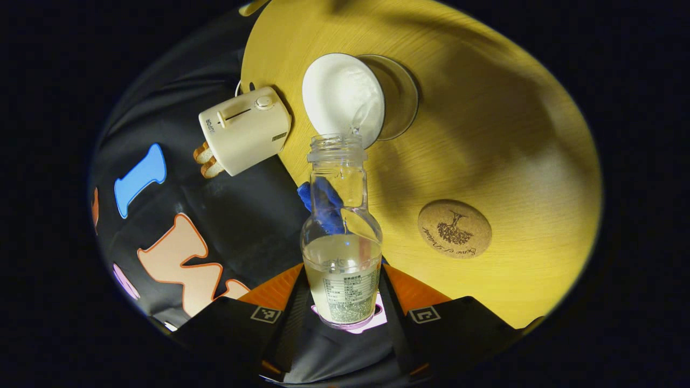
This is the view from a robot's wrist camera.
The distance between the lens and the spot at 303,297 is 99 mm.
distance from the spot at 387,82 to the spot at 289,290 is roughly 194 mm
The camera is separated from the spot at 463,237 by 161 mm.
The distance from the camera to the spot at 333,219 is 97 mm.
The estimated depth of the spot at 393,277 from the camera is 109 mm.
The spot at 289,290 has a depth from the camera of 91 mm.
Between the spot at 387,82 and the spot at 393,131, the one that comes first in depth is the spot at 387,82.
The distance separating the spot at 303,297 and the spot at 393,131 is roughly 175 mm.
